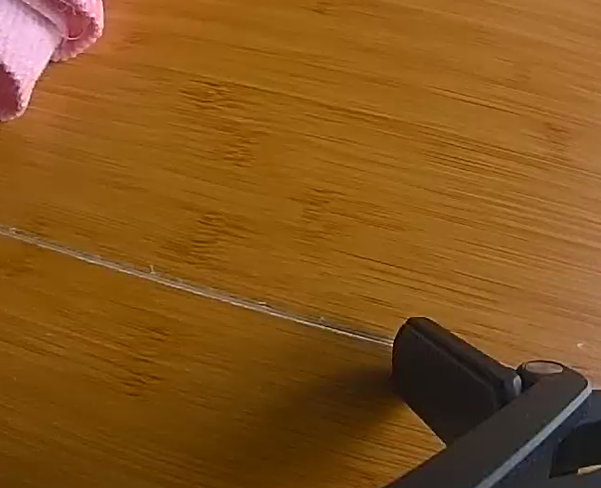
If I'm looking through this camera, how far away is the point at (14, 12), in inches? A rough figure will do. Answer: About 8 inches
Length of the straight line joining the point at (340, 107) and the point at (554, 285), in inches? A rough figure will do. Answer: About 4 inches
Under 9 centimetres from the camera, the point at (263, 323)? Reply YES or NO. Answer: NO
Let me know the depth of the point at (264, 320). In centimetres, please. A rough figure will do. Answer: About 17 centimetres
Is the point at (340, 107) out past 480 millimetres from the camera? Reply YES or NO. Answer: NO
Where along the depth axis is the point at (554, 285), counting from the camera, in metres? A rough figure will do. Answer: About 0.19 metres
